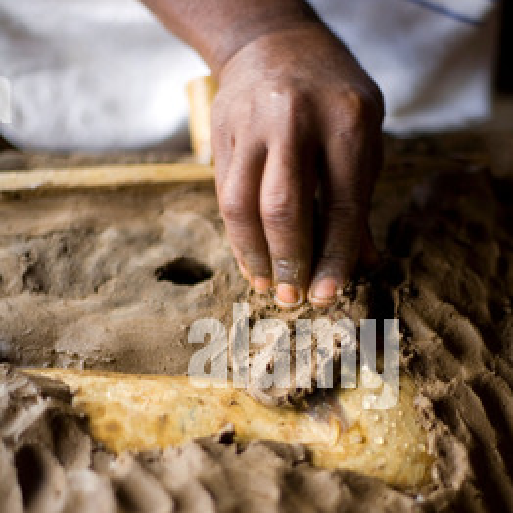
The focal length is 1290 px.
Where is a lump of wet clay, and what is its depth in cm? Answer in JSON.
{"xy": [322, 329], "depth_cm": 66.9}
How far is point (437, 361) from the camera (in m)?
0.679
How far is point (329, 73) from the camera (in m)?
0.684
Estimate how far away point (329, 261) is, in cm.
68.1
